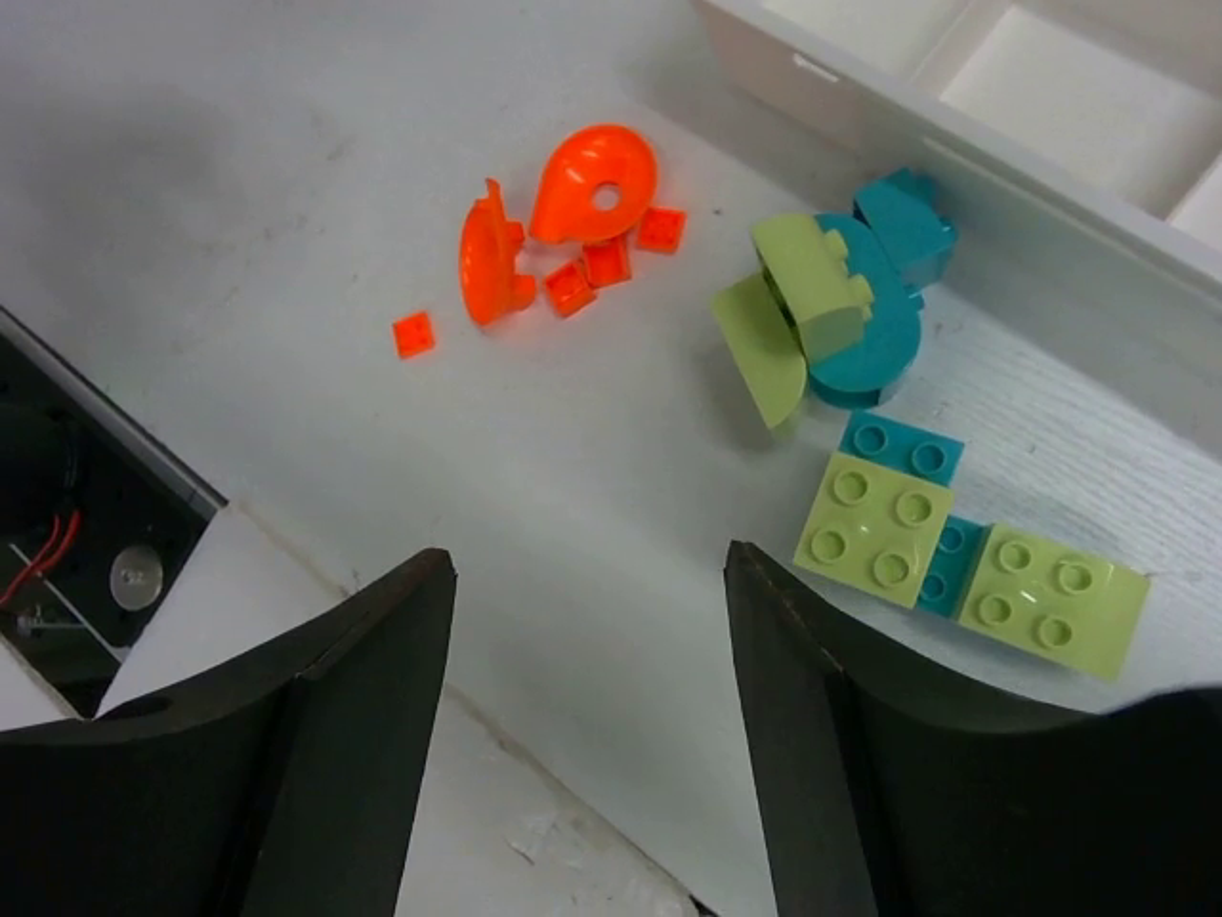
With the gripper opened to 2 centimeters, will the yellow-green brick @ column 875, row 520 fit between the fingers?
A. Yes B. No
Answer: B.
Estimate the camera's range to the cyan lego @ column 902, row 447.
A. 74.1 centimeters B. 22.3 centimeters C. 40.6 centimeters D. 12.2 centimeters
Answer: B.
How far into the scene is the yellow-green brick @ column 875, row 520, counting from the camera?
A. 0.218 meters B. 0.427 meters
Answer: A.
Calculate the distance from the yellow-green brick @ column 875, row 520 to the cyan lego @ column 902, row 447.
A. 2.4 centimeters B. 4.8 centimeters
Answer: A.
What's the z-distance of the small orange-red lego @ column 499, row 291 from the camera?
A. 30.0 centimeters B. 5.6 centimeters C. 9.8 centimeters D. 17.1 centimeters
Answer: A.
